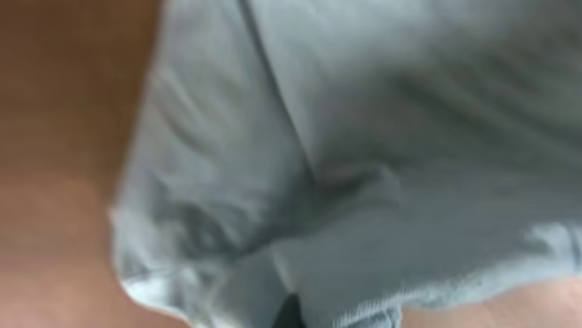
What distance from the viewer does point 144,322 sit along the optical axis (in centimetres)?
23.8

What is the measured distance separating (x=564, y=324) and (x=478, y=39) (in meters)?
0.188

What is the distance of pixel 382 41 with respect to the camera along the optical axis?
229mm

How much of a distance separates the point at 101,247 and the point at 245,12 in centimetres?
14.6

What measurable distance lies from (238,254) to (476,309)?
150 millimetres

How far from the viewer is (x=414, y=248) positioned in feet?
0.645

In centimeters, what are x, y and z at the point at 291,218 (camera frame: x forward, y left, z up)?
(22.6, -0.1, -2.9)

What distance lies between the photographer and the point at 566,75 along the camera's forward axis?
23.9 cm

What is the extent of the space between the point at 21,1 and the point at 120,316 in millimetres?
170

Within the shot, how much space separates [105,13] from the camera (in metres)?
0.220

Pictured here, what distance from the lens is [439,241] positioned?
0.201 metres

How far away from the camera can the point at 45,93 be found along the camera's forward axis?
0.222 metres

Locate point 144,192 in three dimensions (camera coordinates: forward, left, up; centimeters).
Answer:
(22.8, 7.7, -1.5)

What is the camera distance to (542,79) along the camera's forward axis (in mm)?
238

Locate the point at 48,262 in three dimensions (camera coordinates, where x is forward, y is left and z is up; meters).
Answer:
(0.231, 0.128, -0.052)

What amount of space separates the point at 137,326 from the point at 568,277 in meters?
0.261

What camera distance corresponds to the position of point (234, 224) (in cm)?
23.0

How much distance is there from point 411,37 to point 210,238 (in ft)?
0.507
